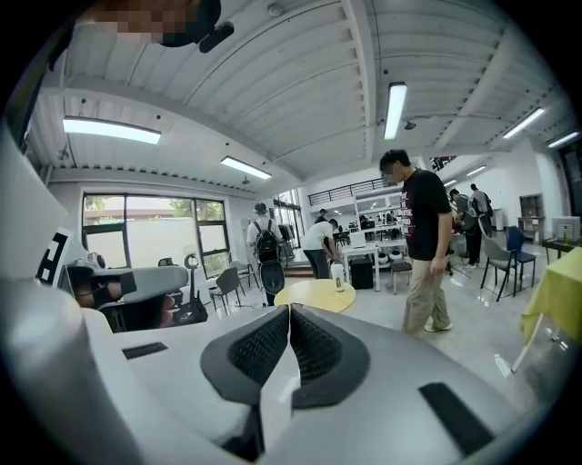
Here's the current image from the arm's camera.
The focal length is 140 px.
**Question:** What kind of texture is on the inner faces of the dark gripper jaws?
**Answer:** They have a bumpy, grid-like texture.

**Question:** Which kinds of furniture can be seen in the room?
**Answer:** Tables and chairs

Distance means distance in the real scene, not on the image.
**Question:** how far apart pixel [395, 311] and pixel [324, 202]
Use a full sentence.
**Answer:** The direct distance between pixel [395, 311] and pixel [324, 202] works out to 550 cm.

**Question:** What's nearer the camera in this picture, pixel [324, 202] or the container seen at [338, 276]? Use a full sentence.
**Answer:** For pixel [324, 202] versus the container seen at [338, 276], closer to the camera is the container seen at [338, 276].

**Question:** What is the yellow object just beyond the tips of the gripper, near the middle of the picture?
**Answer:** A round yellow table

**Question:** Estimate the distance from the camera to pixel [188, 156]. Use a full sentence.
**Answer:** Pixel [188, 156] sits 187 cm from the camera.

